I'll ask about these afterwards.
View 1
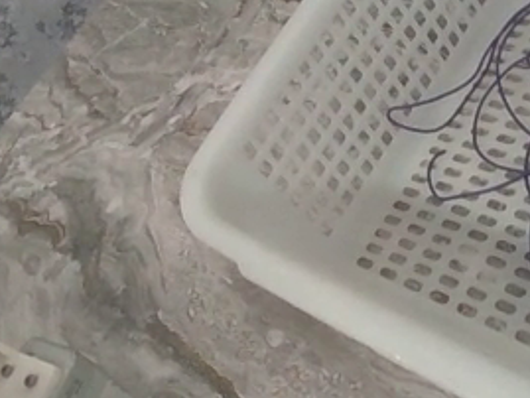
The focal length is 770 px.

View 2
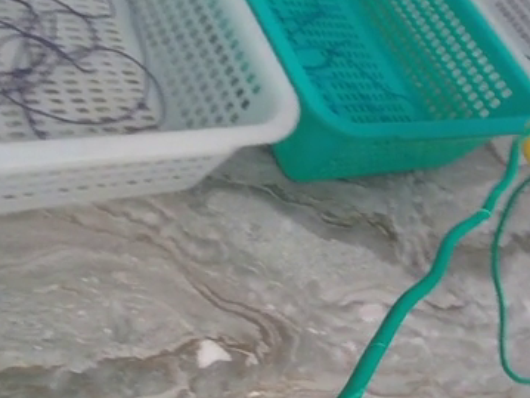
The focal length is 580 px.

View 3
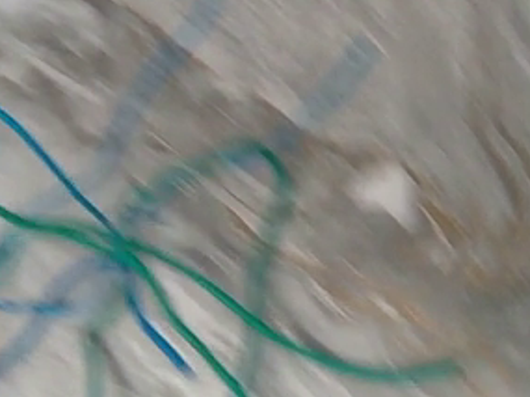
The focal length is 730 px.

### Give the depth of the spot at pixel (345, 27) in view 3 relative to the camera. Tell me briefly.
Estimated at 26.4 cm.

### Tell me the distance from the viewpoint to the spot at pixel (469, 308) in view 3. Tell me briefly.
Estimated at 21.4 cm.

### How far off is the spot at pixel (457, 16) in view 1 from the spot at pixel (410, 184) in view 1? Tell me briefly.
Best guess: 10.2 cm.

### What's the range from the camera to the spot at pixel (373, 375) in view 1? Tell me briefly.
About 39.1 cm from the camera.

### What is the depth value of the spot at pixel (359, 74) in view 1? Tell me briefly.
Close to 41.5 cm.

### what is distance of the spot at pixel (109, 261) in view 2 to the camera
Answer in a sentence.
Its depth is about 37.8 cm.

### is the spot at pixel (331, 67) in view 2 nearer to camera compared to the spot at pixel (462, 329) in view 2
No

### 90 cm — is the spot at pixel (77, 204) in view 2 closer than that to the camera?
Yes

